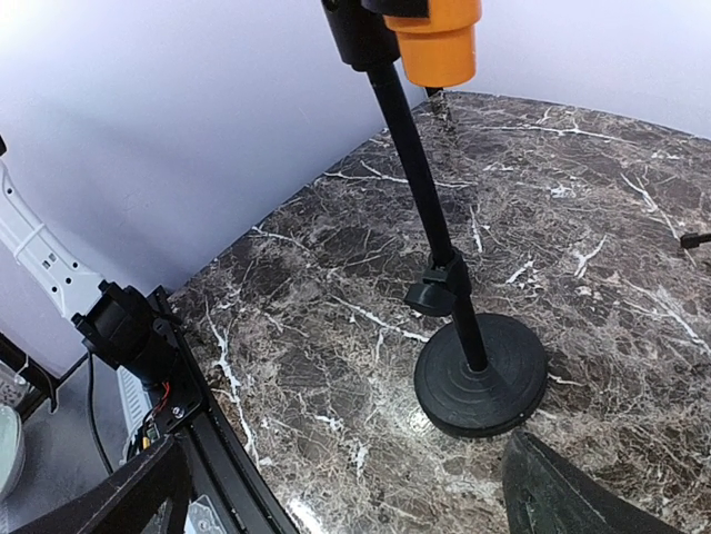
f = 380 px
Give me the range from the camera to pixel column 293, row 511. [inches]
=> About 10.8 in from the camera.
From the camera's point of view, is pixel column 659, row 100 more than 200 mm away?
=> yes
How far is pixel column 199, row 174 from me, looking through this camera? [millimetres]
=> I'd estimate 596 mm.
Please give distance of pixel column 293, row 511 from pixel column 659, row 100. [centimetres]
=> Just about 72.6 cm.
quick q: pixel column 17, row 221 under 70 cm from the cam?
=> yes
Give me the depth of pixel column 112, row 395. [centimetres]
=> It's 46.1 cm away.
